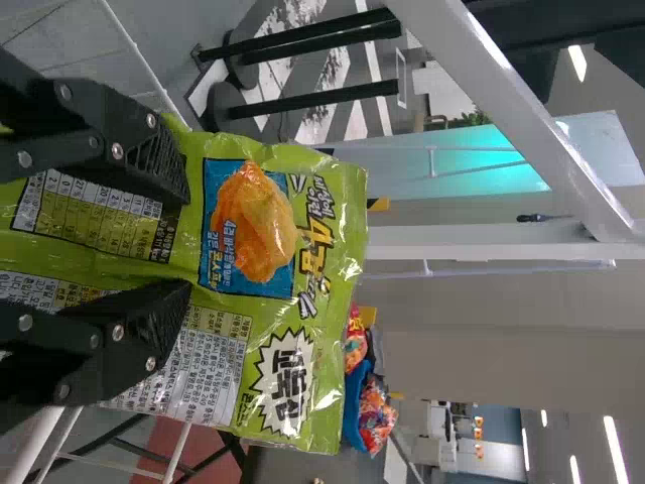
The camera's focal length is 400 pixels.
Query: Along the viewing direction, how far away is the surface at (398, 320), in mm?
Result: roughly 1555 millimetres
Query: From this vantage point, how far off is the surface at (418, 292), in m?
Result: roughly 1.514 metres
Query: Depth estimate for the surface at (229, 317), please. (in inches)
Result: roughly 7.2 inches
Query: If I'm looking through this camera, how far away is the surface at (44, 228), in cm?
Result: roughly 16.0 centimetres
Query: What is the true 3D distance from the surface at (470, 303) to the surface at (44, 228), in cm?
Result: roughly 145.6 centimetres
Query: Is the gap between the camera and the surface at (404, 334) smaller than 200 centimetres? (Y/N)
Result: Y
